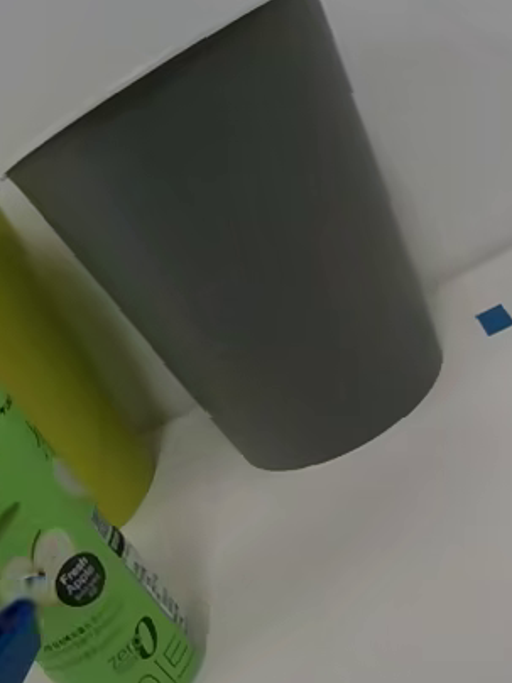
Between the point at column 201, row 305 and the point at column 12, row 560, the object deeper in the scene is the point at column 201, row 305.
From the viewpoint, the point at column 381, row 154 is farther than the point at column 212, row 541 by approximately 12.6 centimeters.
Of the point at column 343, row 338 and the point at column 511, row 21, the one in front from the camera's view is the point at column 343, row 338.
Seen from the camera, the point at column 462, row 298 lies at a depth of 50.4 centimeters.
